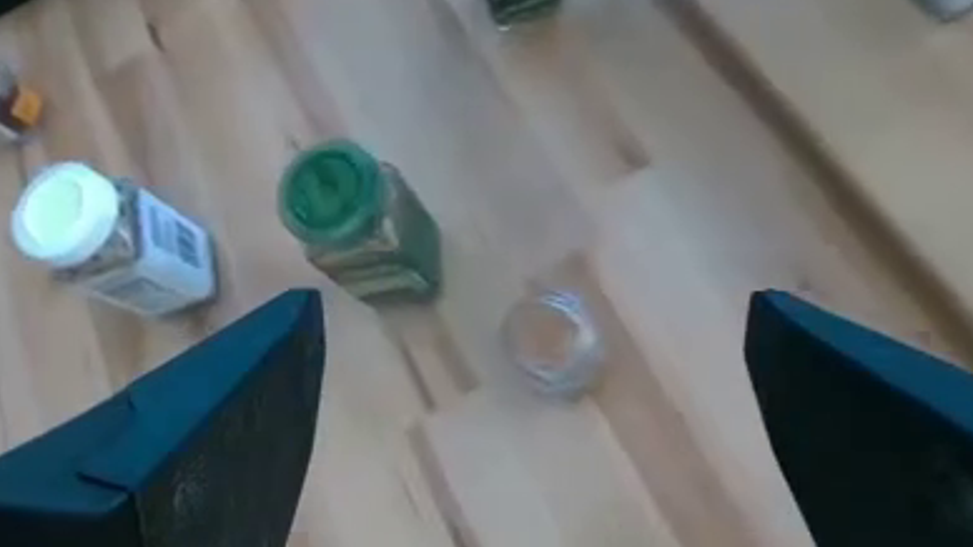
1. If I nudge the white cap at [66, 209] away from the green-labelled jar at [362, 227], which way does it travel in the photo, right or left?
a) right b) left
b
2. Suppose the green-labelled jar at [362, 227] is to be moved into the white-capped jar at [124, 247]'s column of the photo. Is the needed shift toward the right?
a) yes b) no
b
